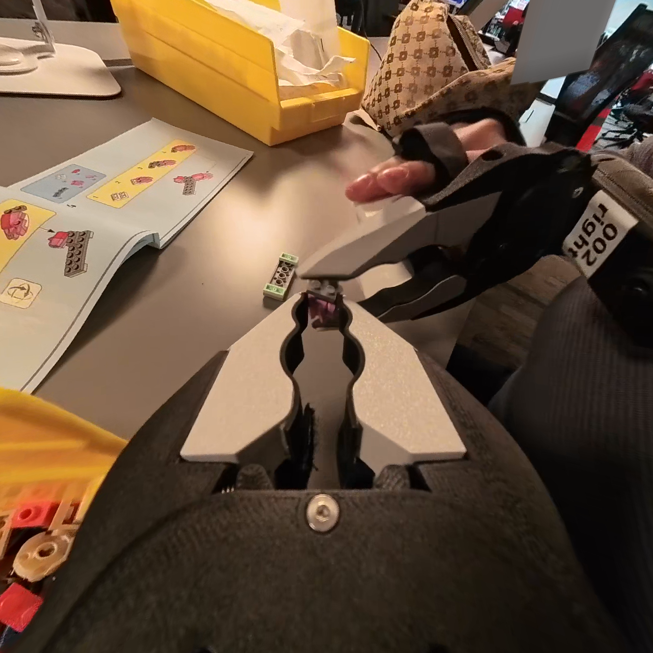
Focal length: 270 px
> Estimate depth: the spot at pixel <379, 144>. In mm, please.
460 mm.
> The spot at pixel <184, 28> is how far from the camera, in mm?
315 mm.
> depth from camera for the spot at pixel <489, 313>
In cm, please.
136.9 cm.
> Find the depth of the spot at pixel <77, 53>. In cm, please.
37.7 cm.
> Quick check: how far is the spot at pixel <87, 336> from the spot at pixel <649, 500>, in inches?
12.3 in.
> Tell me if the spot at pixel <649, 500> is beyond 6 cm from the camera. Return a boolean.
True
